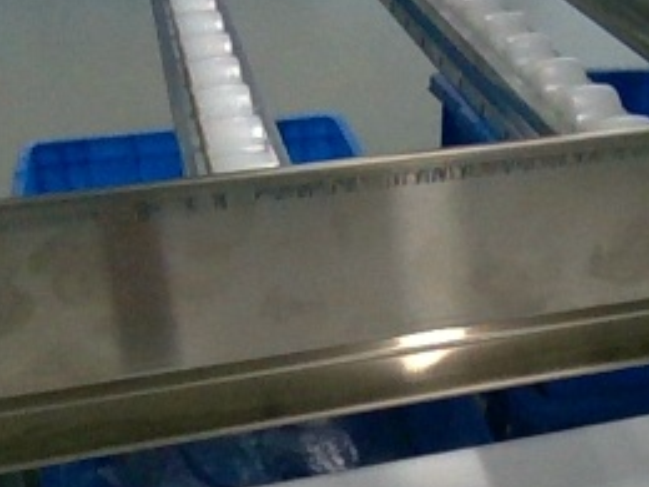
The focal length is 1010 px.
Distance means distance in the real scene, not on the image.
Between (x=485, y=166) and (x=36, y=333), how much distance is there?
14.5 cm

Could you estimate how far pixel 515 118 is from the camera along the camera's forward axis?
0.481 metres

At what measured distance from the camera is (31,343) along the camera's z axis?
12.36 inches

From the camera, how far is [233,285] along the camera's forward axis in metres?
0.317

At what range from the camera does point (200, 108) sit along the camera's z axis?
455 millimetres

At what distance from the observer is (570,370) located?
334 millimetres

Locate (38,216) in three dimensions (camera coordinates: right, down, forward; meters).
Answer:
(-0.079, -0.007, 0.293)

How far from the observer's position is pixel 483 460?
0.436 m

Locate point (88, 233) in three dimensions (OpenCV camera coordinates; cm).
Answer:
(-6.6, -0.2, 29.9)

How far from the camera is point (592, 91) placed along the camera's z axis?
44.0 centimetres

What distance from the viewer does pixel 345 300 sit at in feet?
1.080

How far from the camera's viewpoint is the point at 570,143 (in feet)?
1.031

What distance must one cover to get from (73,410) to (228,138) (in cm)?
13.3

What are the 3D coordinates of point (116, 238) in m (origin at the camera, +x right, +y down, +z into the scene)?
(-0.059, 0.000, 0.301)

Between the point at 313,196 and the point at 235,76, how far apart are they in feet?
0.623

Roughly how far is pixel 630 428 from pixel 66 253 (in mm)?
274
